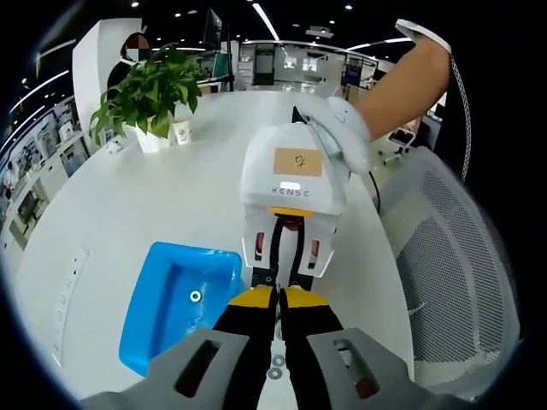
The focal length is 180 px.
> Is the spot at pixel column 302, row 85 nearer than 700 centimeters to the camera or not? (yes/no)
yes
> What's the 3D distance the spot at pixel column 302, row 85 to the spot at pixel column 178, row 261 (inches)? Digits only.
227.9
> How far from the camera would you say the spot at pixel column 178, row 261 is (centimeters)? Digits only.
21.1
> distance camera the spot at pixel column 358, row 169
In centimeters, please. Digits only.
10.2
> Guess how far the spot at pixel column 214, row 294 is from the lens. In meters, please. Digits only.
0.198
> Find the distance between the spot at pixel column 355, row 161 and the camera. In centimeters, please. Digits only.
9.8
